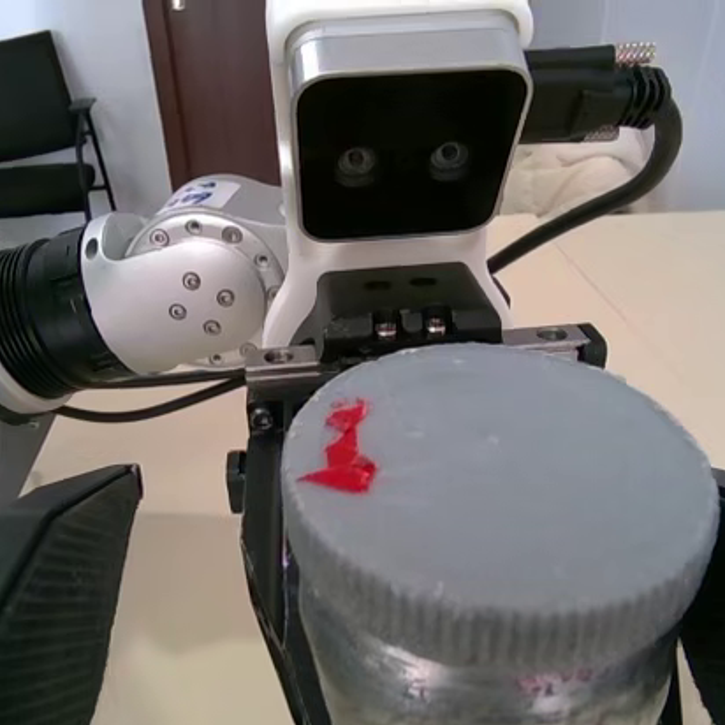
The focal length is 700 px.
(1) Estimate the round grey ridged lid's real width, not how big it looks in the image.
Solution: 1.8 inches
